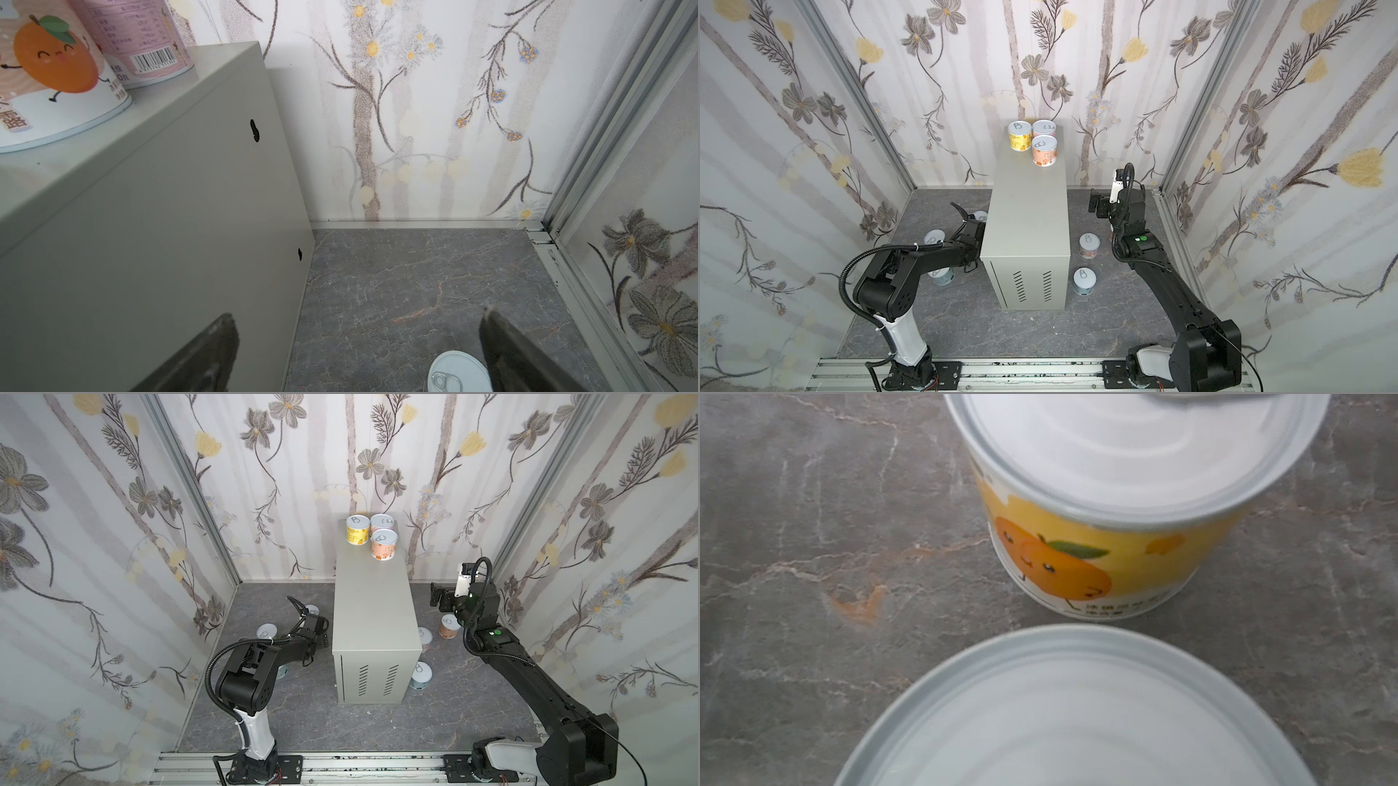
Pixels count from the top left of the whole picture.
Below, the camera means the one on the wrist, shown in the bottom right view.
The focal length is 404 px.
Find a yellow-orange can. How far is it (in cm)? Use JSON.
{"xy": [1135, 404], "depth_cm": 7.7}
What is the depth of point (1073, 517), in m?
0.07
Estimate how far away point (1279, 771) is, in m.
0.06
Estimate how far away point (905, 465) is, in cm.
14.2
